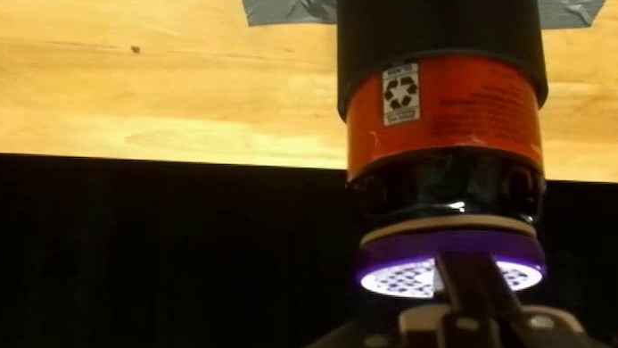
Along the depth axis, point (292, 194) lies beyond point (465, 198) by 22 inches.
Measured point to point, point (449, 274) and point (465, 198) are 2 inches apart.
The distance between the lens and point (449, 274) is 6 inches.
Seen from the camera, of point (100, 20) and point (457, 223) the further one is point (100, 20).
Between point (446, 296) and point (448, 173), the one that lies farther from the camera is point (448, 173).
The distance separating point (457, 223) and point (292, 194) is roughly 22 inches.
